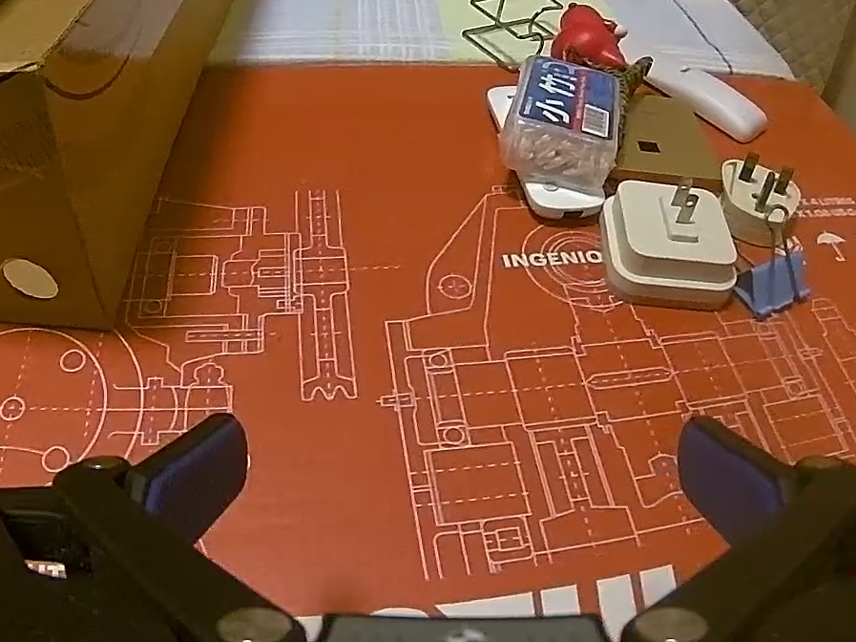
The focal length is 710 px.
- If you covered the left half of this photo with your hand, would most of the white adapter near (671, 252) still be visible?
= yes
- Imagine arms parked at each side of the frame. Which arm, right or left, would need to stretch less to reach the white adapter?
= right
